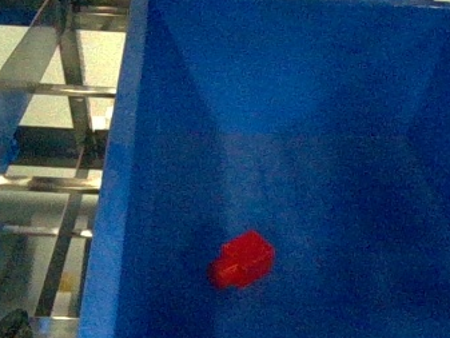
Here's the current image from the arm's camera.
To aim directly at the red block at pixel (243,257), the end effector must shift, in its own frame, down.
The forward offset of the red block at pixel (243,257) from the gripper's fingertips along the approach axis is 0.31 metres.
